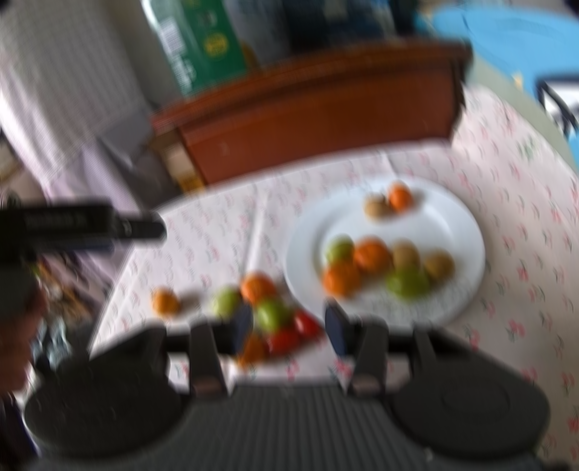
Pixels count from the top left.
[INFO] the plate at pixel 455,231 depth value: 9.1 inches
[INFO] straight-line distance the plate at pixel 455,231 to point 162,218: 17.8 inches
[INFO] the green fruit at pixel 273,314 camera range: 8.8 inches
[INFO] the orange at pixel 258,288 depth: 9.8 inches
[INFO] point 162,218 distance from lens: 17.8 inches
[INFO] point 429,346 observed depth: 2.7 inches
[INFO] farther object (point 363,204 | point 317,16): point 317,16
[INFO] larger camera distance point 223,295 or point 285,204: point 285,204
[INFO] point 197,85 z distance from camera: 12.6 inches
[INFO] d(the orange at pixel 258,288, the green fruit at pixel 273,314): 1.3 inches
